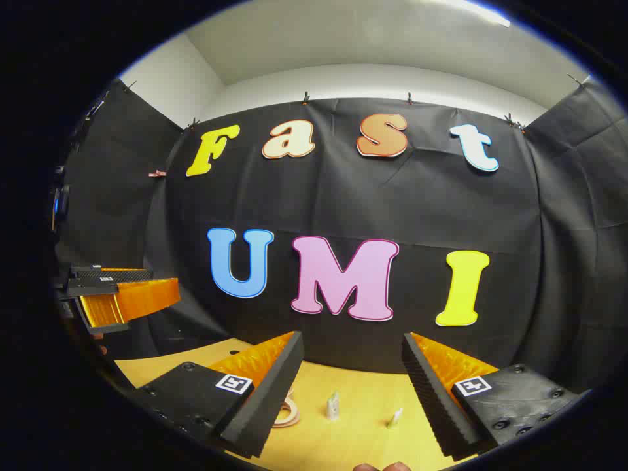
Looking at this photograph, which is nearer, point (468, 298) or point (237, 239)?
point (468, 298)

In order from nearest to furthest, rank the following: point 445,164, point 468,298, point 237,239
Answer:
point 468,298, point 445,164, point 237,239

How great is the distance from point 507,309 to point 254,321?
3.268ft

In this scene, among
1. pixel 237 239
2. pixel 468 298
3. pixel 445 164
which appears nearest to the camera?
pixel 468 298

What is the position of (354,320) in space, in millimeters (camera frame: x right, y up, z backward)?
(128, -328, -640)

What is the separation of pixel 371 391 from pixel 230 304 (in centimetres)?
67.9

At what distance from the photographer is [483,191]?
553 millimetres

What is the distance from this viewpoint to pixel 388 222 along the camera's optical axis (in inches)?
25.35

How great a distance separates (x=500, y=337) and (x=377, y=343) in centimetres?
49.3

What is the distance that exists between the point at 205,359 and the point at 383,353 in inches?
29.94

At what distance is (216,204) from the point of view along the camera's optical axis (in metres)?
0.827

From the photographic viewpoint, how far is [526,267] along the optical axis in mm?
450

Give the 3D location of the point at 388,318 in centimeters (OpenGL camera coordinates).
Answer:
(23.4, -31.0, -60.2)

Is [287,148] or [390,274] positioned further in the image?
[287,148]

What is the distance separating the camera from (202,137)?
3.116ft

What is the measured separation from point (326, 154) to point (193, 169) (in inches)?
27.05

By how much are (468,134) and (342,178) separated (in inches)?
24.09

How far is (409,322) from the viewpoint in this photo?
22.81 inches

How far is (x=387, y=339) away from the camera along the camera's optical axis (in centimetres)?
60.1

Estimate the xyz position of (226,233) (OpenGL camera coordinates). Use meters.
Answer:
(-0.359, 0.009, -0.799)

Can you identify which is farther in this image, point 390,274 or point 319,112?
point 319,112

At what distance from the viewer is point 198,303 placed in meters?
0.855

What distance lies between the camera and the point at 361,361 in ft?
2.105
